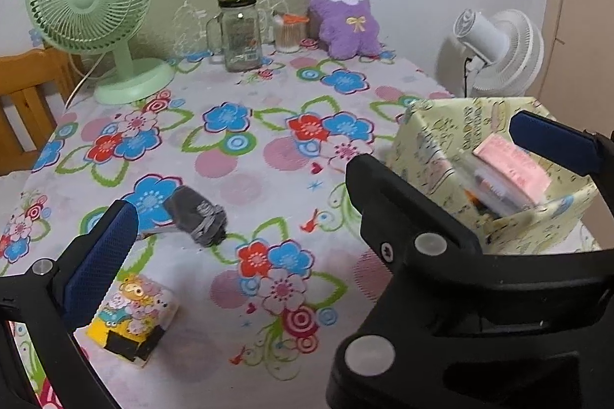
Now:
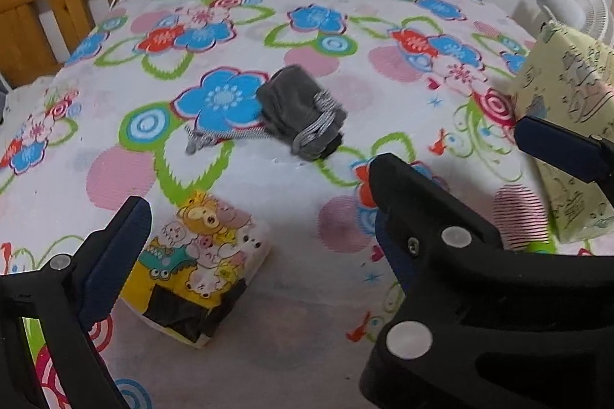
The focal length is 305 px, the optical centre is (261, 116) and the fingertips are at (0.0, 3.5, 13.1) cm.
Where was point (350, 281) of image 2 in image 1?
[232, 326]
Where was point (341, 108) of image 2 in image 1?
[220, 211]
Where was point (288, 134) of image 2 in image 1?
[187, 231]
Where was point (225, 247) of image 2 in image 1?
[147, 307]
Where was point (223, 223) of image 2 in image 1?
[146, 292]
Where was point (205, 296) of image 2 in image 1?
[136, 335]
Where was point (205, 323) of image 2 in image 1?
[139, 351]
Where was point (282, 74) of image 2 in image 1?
[174, 194]
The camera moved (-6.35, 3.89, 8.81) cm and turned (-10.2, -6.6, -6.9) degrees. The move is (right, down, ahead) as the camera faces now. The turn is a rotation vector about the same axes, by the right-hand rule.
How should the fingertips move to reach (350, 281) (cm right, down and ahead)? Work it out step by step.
Same point in image 1: (232, 326)
Lens distortion: too large to triangulate
Depth ≈ 13.9 cm
Right of the camera ≈ 4.7 cm
Down from the camera ≈ 8.7 cm
From the fingertips = (right, down, depth) − fingertips = (4.7, 8.7, 13.9) − (0.0, 3.5, 13.1) = (4.7, 5.2, 0.8) cm
Would the fingertips close on that exact spot? no
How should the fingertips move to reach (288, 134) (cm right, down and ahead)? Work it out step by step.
Same point in image 1: (187, 231)
Lens distortion: too large to triangulate
Depth ≈ 19.8 cm
Right of the camera = (x − centre x) × depth ÷ focal length = (288 − 261) × 19.8 ÷ 305 = 1.8 cm
Down from the camera = (y − centre y) × depth ÷ focal length = (134 − 116) × 19.8 ÷ 305 = 1.2 cm
From the fingertips = (right, down, depth) − fingertips = (1.8, 1.2, 19.8) − (0.0, 3.5, 13.1) = (1.8, -2.3, 6.7) cm
Would the fingertips close on that exact spot? no
